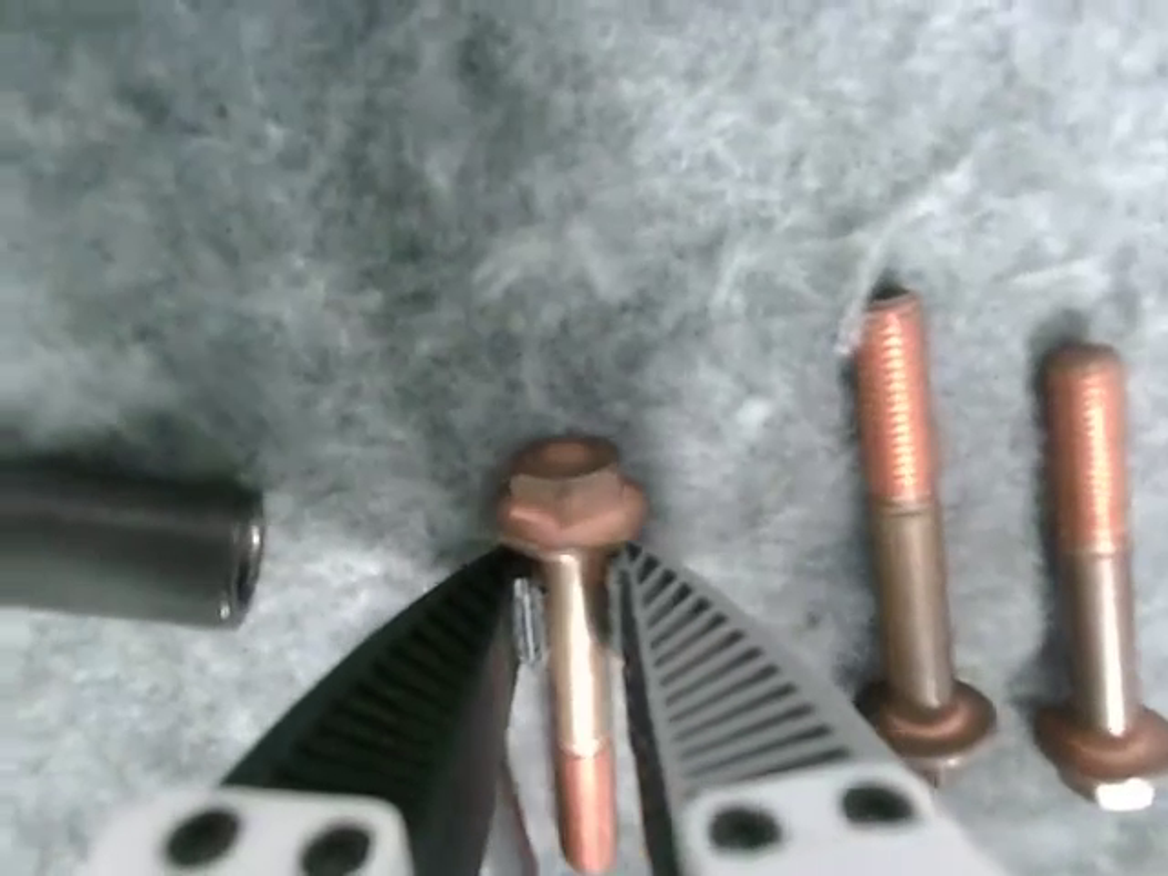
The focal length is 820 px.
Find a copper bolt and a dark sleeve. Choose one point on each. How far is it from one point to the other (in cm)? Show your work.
Copper bolt: at (575, 639), depth: about 11.8 cm
Dark sleeve: at (128, 541), depth: about 10.9 cm
Offset in the image plane: about 6.1 cm
Depth offset = 11.8 - 10.9 = 0.9 cm
Distance = sqrt(offset in the image plane^2 + depth offset^2) = sqrt(6.1^2 + 0.9^2) = 6.2 cm
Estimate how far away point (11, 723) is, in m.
0.126
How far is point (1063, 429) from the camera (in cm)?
11.9
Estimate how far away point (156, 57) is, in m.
0.095
